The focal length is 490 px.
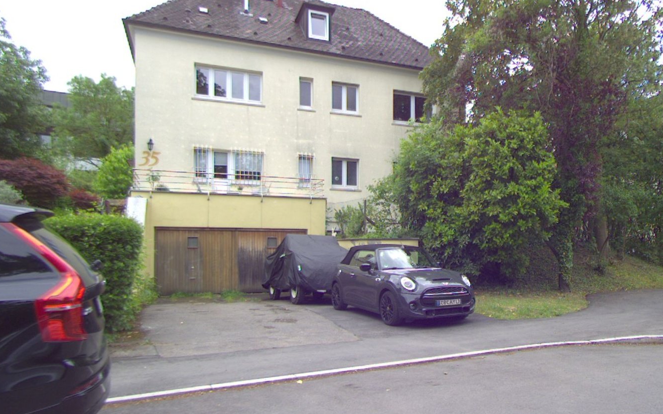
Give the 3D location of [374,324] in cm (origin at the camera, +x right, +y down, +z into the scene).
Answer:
(74, 195, 835)

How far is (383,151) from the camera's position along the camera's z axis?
2044cm

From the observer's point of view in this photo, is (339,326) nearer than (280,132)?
Yes

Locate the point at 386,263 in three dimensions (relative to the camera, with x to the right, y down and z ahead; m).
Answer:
(1.07, 1.06, 9.41)

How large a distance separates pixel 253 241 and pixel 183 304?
17.1 ft

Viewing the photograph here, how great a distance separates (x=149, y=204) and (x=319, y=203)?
533 cm

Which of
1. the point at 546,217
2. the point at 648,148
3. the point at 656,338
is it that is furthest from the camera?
the point at 648,148

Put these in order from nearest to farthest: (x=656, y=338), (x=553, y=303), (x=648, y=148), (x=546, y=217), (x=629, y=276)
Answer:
(x=656, y=338) < (x=553, y=303) < (x=546, y=217) < (x=629, y=276) < (x=648, y=148)

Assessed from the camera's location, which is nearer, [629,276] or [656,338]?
[656,338]

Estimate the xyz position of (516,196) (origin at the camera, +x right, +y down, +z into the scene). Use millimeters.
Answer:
(4340, -241, 11133)

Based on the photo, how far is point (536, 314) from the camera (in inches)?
350

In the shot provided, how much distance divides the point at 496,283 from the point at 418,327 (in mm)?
5543

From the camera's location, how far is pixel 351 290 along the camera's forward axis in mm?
10137

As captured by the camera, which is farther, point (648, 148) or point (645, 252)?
point (648, 148)

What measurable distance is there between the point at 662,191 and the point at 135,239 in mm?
18247

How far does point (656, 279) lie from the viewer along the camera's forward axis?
15.0 m

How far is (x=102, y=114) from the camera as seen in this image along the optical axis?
44.4 m

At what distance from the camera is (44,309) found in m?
2.95

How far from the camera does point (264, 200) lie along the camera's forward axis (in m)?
16.8

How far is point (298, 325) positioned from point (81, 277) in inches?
203

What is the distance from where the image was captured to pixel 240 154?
62.4 feet

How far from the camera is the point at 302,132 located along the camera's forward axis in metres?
19.6

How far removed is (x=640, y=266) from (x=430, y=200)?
9.32m
